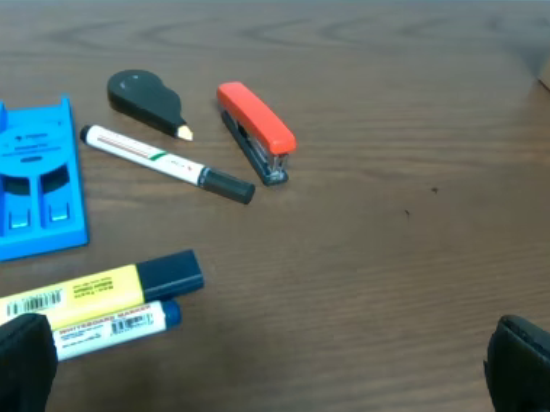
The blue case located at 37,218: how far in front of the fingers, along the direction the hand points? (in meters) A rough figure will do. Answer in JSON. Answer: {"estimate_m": 0.16}
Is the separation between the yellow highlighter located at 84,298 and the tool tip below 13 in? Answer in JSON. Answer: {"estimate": true}
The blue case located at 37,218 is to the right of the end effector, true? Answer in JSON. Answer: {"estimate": false}
